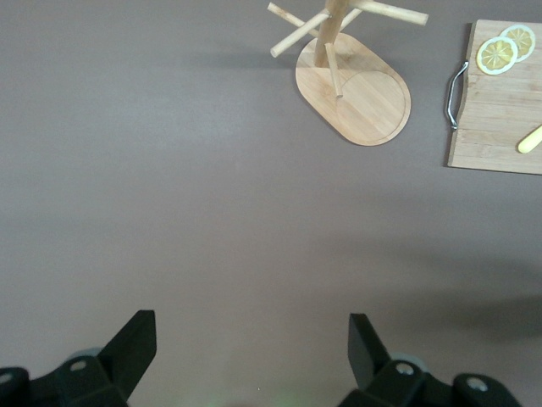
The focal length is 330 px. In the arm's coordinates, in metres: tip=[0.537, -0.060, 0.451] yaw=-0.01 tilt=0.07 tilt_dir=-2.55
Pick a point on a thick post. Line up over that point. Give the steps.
Thick post: at (334, 29)
Spot straight below the gripper: (283, 208)
Error right in the picture: about 0.072 m
Error up in the picture: about 0.243 m
Picture right, in the arm's axes = (cos(yaw), sin(yaw)) = (cos(-0.01), sin(-0.01)) = (1.000, -0.010)
Picture up, in the arm's axes = (-sin(yaw), cos(yaw)) = (0.010, 1.000)
Move = error right * picture right + error up * picture up = 0.072 * (1.000, -0.010) + 0.243 * (0.010, 1.000) = (0.074, 0.242) m
New position = tip + move = (0.537, -0.060) + (0.074, 0.242) = (0.611, 0.182) m
Length of the move = sqrt(0.074^2 + 0.242^2) = 0.253 m
Lined up to begin with (within 0.02 m)? 0.253 >= 0.02, so no
